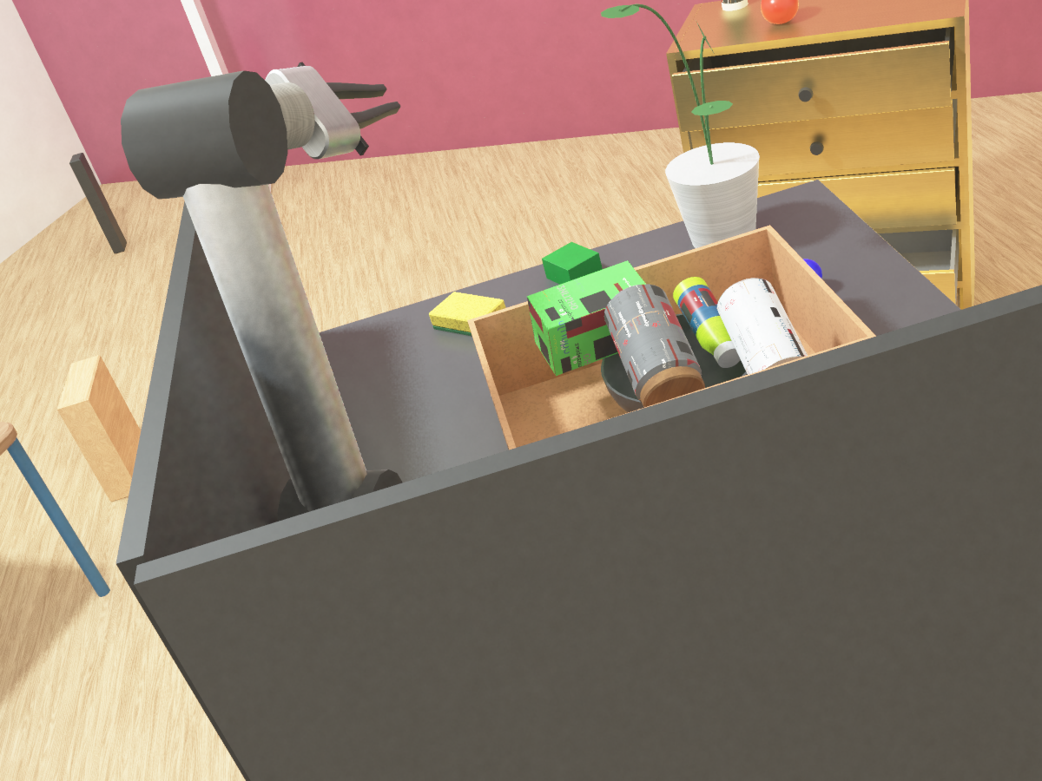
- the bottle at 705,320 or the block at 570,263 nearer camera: bottle
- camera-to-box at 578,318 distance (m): 1.3
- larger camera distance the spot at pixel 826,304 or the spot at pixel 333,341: spot at pixel 333,341
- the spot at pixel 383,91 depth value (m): 1.4
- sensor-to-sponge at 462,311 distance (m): 1.6
